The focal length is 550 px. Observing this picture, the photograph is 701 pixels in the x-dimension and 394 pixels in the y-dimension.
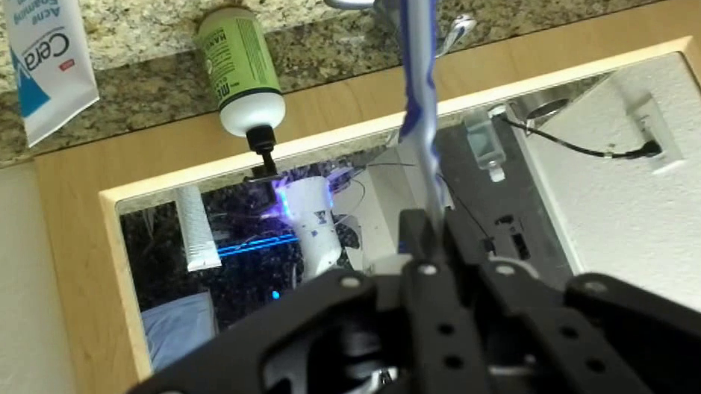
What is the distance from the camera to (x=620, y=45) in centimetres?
67.1

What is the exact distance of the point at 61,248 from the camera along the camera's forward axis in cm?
54.2

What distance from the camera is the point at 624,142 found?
996 mm

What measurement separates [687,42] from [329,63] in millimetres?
456

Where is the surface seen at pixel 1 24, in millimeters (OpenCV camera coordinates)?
(-305, -151, 471)

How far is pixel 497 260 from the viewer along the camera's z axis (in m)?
0.136

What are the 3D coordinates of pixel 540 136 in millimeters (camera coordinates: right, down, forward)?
(432, -138, 1258)

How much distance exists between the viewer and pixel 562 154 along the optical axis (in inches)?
47.02

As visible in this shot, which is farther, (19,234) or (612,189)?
(612,189)

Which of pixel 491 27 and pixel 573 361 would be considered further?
pixel 491 27

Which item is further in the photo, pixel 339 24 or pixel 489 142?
pixel 489 142

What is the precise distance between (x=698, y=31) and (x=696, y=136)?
211 mm

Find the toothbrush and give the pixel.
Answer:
[419,24]

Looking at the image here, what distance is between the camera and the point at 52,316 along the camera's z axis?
53.6 cm

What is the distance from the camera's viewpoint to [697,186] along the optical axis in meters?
0.869

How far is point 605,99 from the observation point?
3.319 feet

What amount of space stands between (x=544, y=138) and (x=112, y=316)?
101.0cm

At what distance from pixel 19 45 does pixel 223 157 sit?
0.990ft
